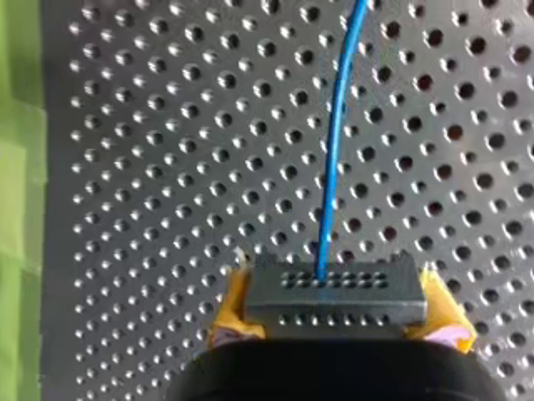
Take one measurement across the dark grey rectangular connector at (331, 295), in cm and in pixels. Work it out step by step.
Actual span ≈ 3.9 cm
Edges: (247, 295), (423, 295)
Span in pixels = 423 − 247 = 176 px
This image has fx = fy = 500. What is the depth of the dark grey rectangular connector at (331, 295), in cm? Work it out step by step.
Distance = focal length × actual span ÷ span in pixels = 500 × 3.9 ÷ 176 = 11.1 cm
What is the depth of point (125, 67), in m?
0.277
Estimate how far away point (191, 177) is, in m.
0.296
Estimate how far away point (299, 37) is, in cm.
25.0
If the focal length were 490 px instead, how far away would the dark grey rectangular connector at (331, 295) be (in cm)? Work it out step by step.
Distance = focal length × actual span ÷ span in pixels = 490 × 3.9 ÷ 176 = 10.9 cm
